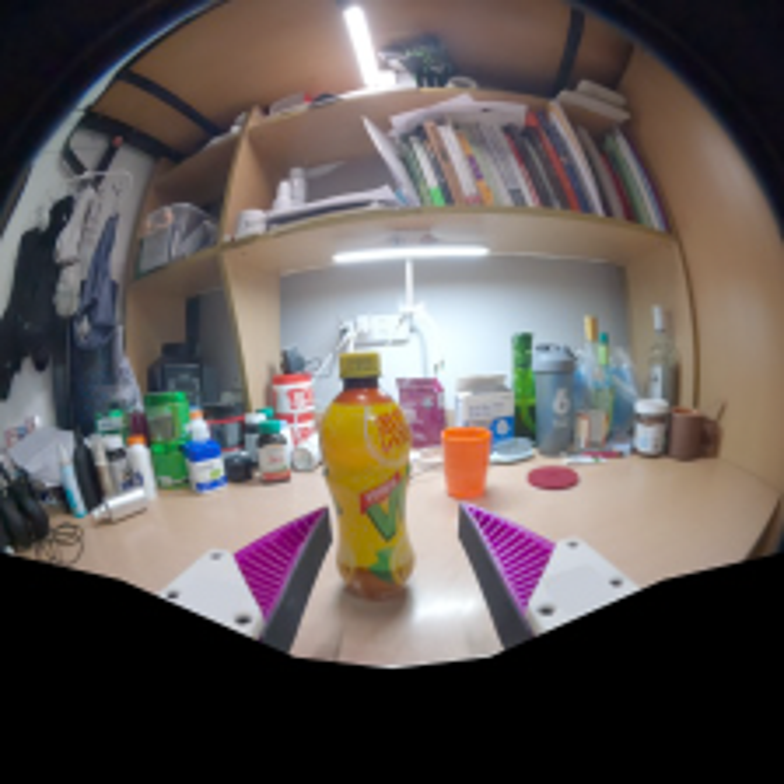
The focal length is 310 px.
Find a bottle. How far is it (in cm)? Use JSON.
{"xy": [365, 474], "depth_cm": 19.8}
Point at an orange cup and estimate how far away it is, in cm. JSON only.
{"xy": [467, 456], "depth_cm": 40.9}
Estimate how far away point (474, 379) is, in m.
0.602
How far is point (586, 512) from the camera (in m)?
0.316
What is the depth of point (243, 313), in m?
0.601
